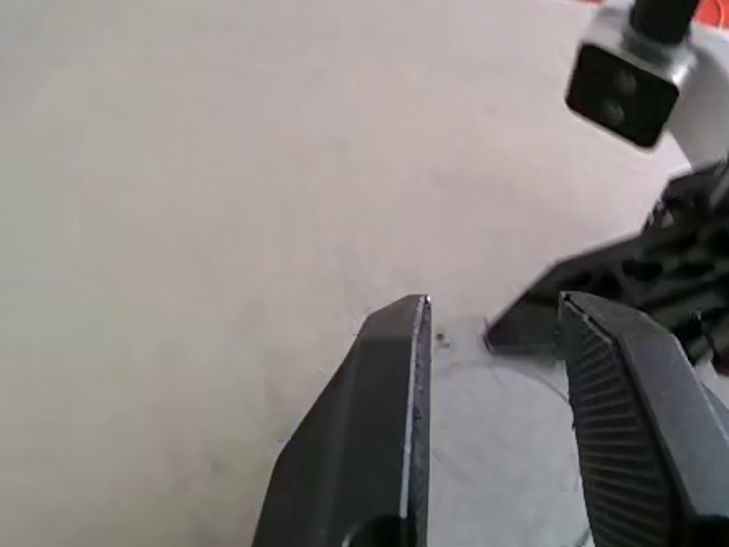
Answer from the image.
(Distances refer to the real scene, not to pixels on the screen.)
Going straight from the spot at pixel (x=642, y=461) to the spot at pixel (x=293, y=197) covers 23.6 cm.
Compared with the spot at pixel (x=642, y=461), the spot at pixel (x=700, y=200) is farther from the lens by 10.8 cm.
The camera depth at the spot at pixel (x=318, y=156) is 30.7 cm.
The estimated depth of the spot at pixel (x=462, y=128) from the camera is 32.8 cm.
